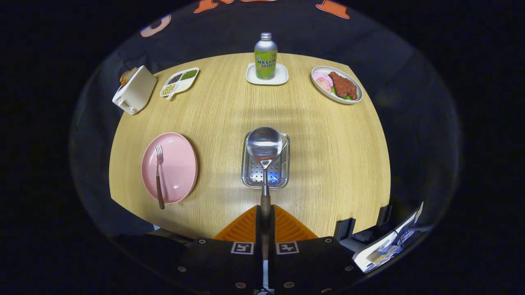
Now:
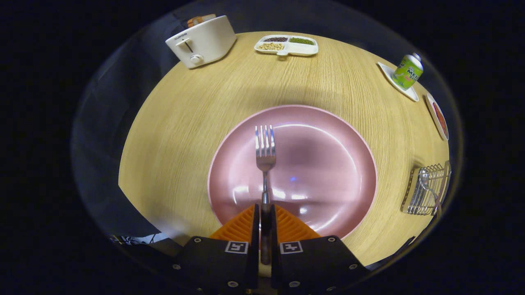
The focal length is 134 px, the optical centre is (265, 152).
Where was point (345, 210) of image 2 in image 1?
[192, 180]
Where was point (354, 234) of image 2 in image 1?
[210, 198]
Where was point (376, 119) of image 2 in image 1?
[215, 122]
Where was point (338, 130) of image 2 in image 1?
[181, 140]
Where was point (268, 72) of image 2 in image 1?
[164, 113]
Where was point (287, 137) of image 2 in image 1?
[167, 148]
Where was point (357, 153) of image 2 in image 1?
[190, 148]
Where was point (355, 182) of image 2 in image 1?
[193, 164]
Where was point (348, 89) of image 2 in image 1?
[201, 108]
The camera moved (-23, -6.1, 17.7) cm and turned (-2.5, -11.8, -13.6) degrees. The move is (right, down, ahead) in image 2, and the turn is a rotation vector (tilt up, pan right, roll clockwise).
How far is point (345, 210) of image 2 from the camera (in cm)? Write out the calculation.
In image 1: (192, 180)
Lens distortion: too large to triangulate
Depth by eye ≈ 13.9 cm
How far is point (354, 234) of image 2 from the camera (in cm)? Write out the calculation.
In image 1: (210, 198)
Lens distortion: too large to triangulate
Depth by eye ≈ 13.3 cm
